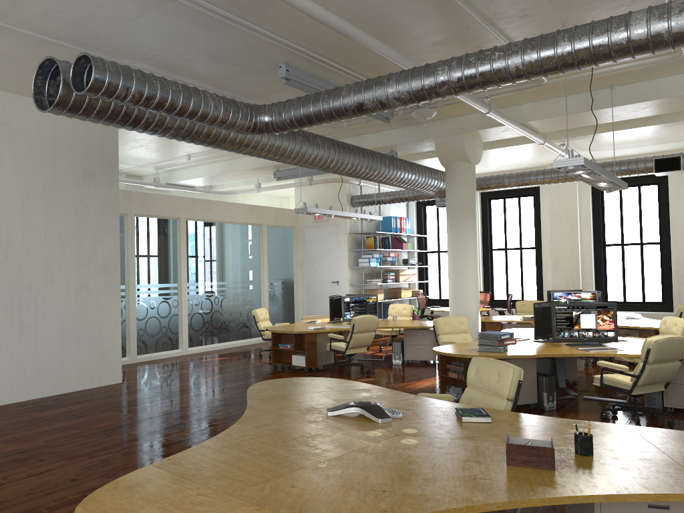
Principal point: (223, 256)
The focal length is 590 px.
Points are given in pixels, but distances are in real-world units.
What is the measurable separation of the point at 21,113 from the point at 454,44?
5.93 m

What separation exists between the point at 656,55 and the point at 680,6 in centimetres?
403

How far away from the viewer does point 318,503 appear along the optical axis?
2.66 meters

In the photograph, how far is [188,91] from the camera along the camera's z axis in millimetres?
5916

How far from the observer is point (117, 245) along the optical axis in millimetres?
9863

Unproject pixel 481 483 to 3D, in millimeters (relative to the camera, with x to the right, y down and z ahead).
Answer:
(1249, 1100, 2873)

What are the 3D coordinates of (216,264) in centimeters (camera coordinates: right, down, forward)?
(-18, 20, 1403)

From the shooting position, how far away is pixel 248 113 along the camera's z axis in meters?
6.60

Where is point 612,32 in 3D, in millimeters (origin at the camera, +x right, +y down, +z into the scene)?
(2949, -1698, 4489)

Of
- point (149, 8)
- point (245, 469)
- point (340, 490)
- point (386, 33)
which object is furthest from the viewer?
point (386, 33)

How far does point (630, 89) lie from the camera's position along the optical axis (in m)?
8.67

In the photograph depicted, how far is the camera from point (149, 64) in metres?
7.48

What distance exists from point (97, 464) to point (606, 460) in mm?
4139

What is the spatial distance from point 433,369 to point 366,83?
21.1 ft

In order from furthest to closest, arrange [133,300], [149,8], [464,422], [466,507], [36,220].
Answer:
[133,300] > [36,220] > [149,8] > [464,422] > [466,507]

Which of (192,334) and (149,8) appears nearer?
(149,8)

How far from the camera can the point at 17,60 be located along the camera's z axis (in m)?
7.26

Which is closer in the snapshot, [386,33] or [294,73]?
[386,33]

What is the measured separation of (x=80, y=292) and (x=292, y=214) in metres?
8.28

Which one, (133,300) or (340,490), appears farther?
(133,300)

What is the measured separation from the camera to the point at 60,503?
465cm

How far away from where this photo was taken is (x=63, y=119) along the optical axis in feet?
30.1

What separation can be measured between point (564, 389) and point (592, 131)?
5535 millimetres
